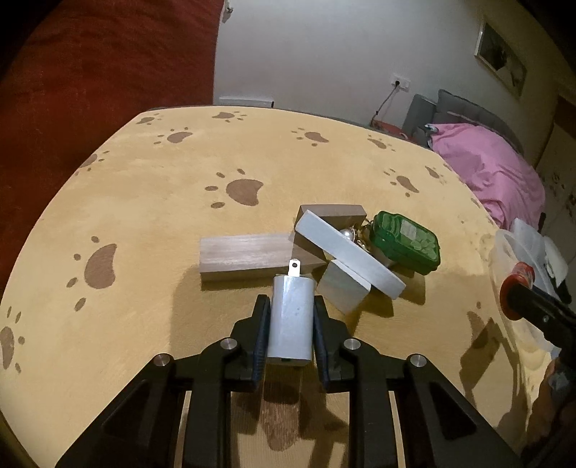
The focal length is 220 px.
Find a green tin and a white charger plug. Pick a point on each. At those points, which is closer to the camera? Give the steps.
Green tin: at (407, 241), depth ~ 15.9 cm
White charger plug: at (290, 320), depth ~ 10.1 cm
Compare the depths: 10.1 < 15.9
Closer: white charger plug
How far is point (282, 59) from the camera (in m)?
1.139
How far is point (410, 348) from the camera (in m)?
0.140
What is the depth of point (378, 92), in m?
1.326
